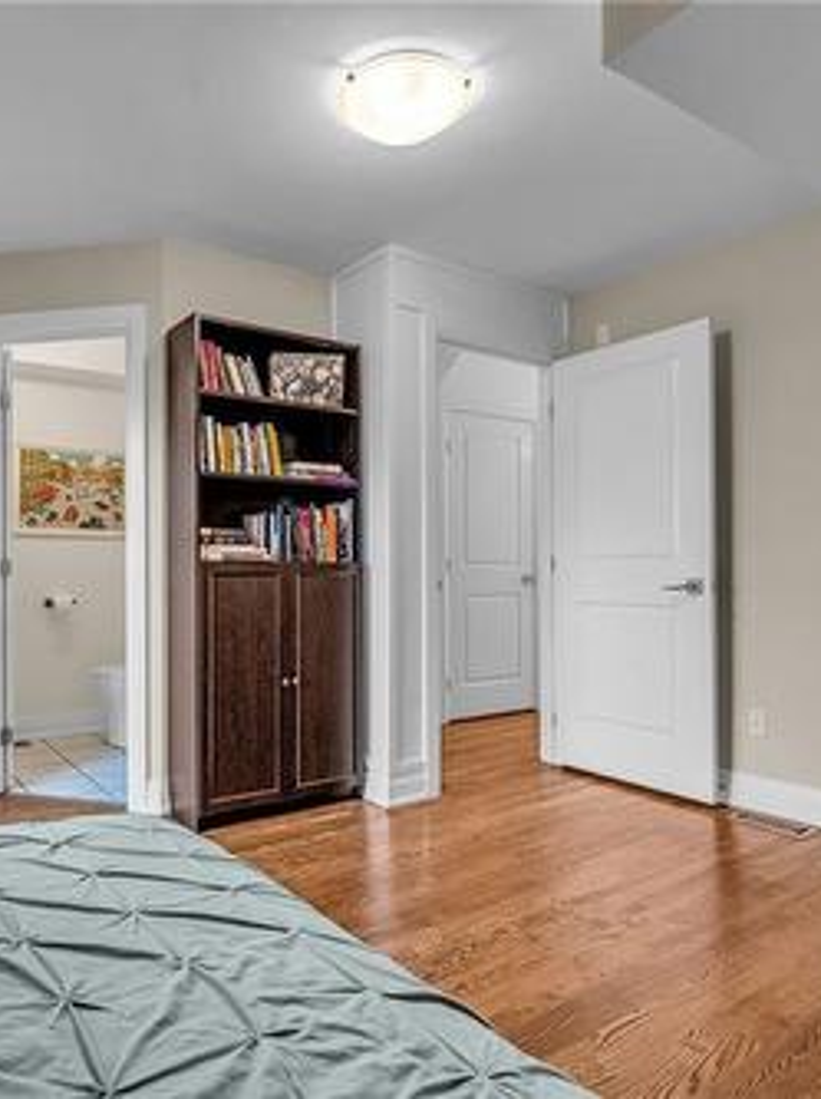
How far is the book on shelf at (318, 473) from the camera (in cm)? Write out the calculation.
Opposite edges: (284, 473), (353, 478)
Physical span ≈ 30.7 cm
Apparent span = √((353 - 284)² + (478 - 473)²) = 69 px
Focal length ≈ 810 px
Distance from the camera = focal length · physical span / apparent span = 810 · 30.7 / 69 = 360.4 cm
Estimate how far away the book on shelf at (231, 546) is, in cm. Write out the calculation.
Opposite edges: (199, 549), (269, 549)
Physical span ≈ 29.1 cm
Apparent span = 269 - 199 = 70 px
Distance from the camera = focal length · physical span / apparent span = 810 · 29.1 / 70 = 336.7 cm
